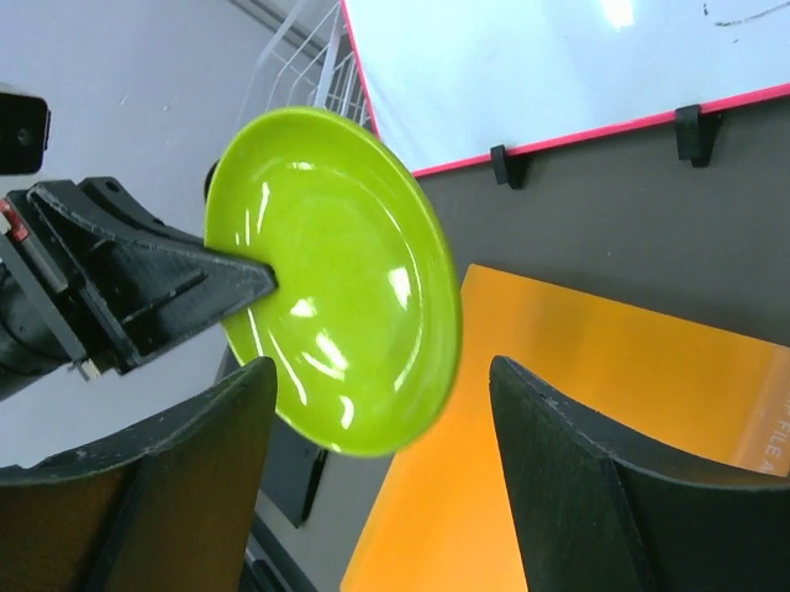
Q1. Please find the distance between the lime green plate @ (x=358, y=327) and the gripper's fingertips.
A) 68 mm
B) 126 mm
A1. A

